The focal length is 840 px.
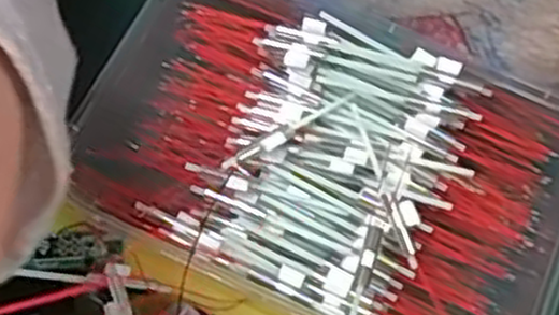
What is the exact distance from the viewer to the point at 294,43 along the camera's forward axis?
0.298 meters

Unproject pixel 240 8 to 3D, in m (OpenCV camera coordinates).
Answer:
(-0.015, -0.058, 0.320)

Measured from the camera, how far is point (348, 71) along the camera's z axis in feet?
0.981

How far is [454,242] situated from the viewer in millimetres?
300

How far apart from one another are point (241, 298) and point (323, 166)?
0.055 metres

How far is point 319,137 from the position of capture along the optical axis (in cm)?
29.9

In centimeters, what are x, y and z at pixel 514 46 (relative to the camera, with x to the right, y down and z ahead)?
(8.1, -3.8, 28.7)

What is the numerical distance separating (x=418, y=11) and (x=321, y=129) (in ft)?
0.177

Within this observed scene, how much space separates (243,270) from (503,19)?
12.1 centimetres

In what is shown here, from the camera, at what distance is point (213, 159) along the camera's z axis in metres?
0.304

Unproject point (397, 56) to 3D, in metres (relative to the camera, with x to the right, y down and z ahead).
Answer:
(0.042, -0.036, 0.299)

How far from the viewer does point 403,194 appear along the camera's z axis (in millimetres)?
294

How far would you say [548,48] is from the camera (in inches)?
10.97

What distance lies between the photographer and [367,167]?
0.291 m

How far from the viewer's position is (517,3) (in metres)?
0.271
